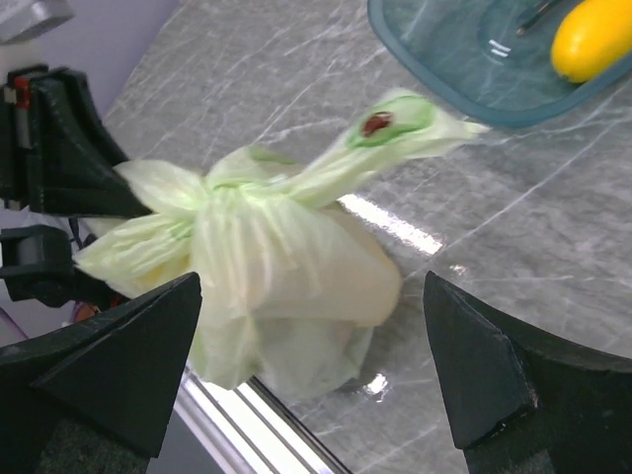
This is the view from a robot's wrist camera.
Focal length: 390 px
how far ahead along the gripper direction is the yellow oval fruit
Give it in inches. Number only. 10.5
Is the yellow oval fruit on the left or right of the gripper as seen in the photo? right
